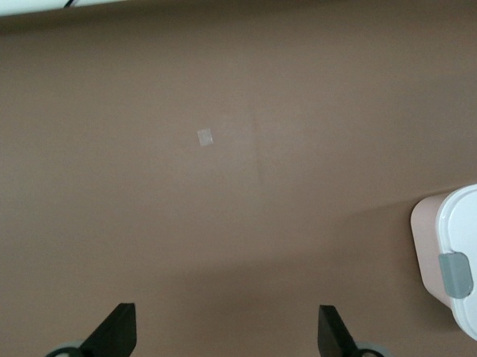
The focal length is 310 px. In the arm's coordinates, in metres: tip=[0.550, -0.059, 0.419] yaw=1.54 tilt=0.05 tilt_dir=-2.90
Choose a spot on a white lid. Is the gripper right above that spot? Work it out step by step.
White lid: at (467, 223)
Where the gripper would land: (246, 220)
Offset right in the picture ≈ 0.320 m
Offset up in the picture ≈ 0.007 m
Picture right, in the arm's axes = (cos(yaw), sin(yaw)) = (cos(1.54), sin(1.54)) = (0.031, 1.000)
Picture up, in the arm's axes = (-sin(yaw), cos(yaw)) = (-1.000, 0.031)
Move = offset right · picture right + offset up · picture up = 0.320 · (0.031, 1.000) + 0.007 · (-1.000, 0.031) = (0.003, 0.320) m
Target = tip + move = (0.550, -0.059) + (0.003, 0.320) = (0.553, 0.261) m
Distance to move = √(0.003² + 0.320²) = 0.320 m
Lined up (within 0.02 m)? 0.320 ≥ 0.02, so no
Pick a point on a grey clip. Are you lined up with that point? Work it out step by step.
Grey clip: at (455, 267)
Where the gripper would land: (246, 220)
Offset right in the picture ≈ 0.301 m
Offset up in the picture ≈ -0.057 m
Picture right, in the arm's axes = (cos(yaw), sin(yaw)) = (cos(1.54), sin(1.54)) = (0.031, 1.000)
Picture up, in the arm's axes = (-sin(yaw), cos(yaw)) = (-1.000, 0.031)
Move = offset right · picture right + offset up · picture up = 0.301 · (0.031, 1.000) + (-0.057) · (-1.000, 0.031) = (0.066, 0.299) m
Target = tip + move = (0.550, -0.059) + (0.066, 0.299) = (0.616, 0.240) m
Distance to move = √(0.066² + 0.299²) = 0.306 m
Lined up (within 0.02 m)? 0.306 ≥ 0.02, so no
